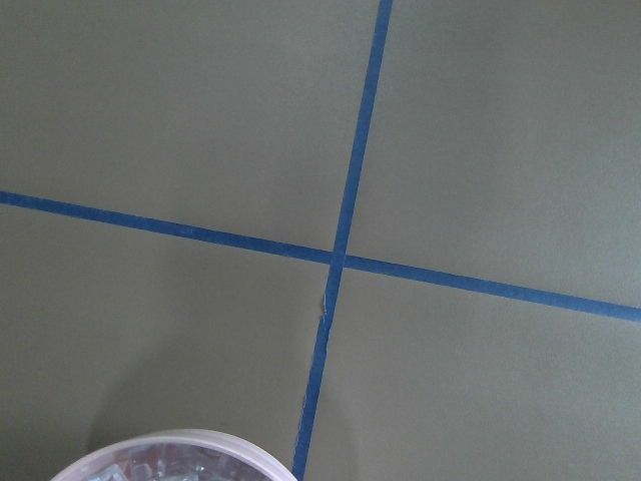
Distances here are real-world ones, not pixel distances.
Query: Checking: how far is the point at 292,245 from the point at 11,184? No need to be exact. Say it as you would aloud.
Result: twenty-three centimetres
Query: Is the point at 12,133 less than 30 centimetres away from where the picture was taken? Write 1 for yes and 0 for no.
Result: 0
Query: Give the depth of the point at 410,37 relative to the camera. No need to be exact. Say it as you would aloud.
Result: thirty-seven centimetres
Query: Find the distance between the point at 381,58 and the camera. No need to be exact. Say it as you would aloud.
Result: thirty-seven centimetres
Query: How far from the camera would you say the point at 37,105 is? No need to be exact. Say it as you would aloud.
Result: thirty-eight centimetres
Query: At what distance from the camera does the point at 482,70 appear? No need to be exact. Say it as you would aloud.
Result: thirty-seven centimetres
